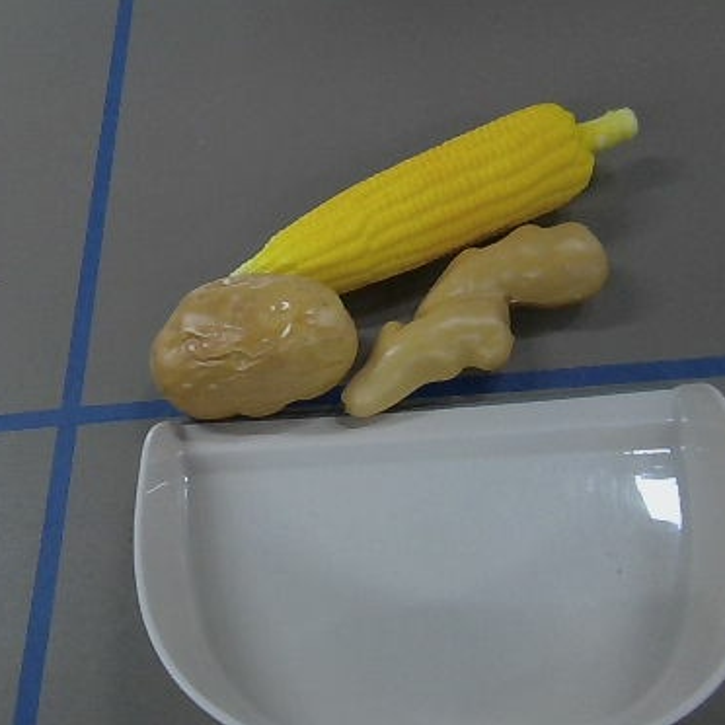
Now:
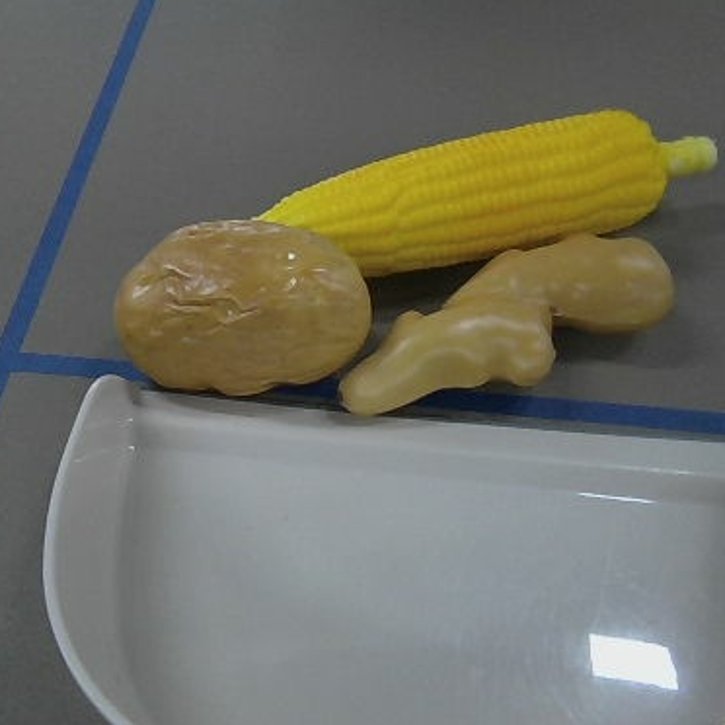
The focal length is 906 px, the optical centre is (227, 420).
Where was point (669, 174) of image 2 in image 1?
[596, 152]
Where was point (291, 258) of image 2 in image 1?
[284, 307]
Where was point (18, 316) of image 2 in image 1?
[72, 374]
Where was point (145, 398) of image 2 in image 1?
[189, 432]
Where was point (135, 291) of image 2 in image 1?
[165, 353]
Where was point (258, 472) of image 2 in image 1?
[288, 479]
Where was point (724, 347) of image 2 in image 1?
[659, 300]
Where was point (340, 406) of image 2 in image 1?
[344, 412]
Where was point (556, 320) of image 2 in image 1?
[512, 306]
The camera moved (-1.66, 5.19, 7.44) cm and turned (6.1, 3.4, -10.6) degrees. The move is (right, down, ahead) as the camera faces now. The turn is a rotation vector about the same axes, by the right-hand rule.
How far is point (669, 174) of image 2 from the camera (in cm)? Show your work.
Match in image 1: (596, 152)
Lens distortion: small
Corrected for the turn = (596, 152) rotated by (-6.1, -3.4, 10.6) degrees = (560, 322)
Disparity in y = 322 - 174 = 148 px
Pixels from centre = 322 - 420 = -98 px
Depth = (focal length × move down - pixels from centre × move ahead) / disparity = (906 × 5.19 - (-98) × 7.44) / 148 = (4702.14 - (-729.12)) / 148 = 5431.26 / 148 = 36.7 cm
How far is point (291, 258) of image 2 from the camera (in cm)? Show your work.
Match in image 1: (284, 307)
Lens distortion: small
Corrected for the turn = (284, 307) rotated by (-6.1, -3.4, 10.6) degrees = (241, 411)
Disparity in y = 411 - 258 = 153 px
Pixels from centre = 411 - 420 = -9 px
Depth = (focal length × move down - pixels from centre × move ahead) / disparity = (906 × 5.19 - (-9) × 7.44) / 153 = (4702.14 - (-66.96)) / 153 = 4769.1 / 153 = 31.2 cm
